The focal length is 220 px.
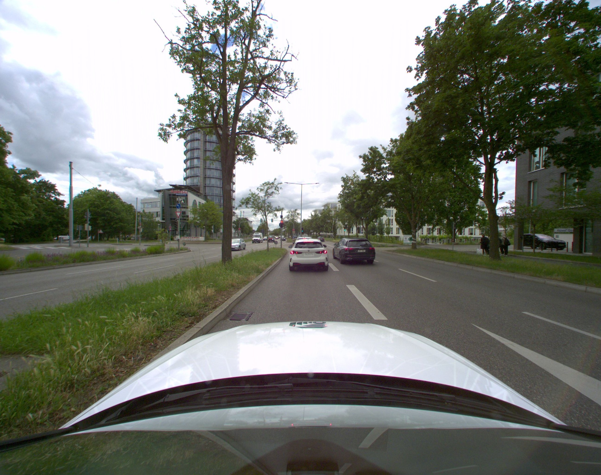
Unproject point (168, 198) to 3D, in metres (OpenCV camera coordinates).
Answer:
(-40.73, -11.12, 67.11)

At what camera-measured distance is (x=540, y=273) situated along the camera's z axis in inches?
295

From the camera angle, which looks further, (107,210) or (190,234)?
(190,234)

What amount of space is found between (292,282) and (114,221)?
60.2 meters

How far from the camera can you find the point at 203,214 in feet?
181

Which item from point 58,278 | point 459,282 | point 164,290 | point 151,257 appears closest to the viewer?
point 164,290

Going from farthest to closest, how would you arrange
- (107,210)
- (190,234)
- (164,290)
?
1. (190,234)
2. (107,210)
3. (164,290)

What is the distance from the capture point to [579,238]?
17.2 m

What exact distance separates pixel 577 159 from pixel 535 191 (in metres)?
16.2

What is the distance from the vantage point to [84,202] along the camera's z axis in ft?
174

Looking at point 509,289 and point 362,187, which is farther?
point 362,187

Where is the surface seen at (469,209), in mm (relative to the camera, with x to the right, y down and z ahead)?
(24440, -3952, 33303)

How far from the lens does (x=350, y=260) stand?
1139 cm

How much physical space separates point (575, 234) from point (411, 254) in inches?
530

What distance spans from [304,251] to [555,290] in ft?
25.7

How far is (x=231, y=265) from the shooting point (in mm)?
8586

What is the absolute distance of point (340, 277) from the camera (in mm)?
8391

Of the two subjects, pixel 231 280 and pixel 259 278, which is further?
pixel 259 278

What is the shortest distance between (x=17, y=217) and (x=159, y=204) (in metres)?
60.3

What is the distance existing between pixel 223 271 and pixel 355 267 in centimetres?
640

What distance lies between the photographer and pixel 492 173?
11.4 metres

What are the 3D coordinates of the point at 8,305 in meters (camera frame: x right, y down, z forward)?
(-6.95, 1.60, 5.28)

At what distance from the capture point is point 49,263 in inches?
488
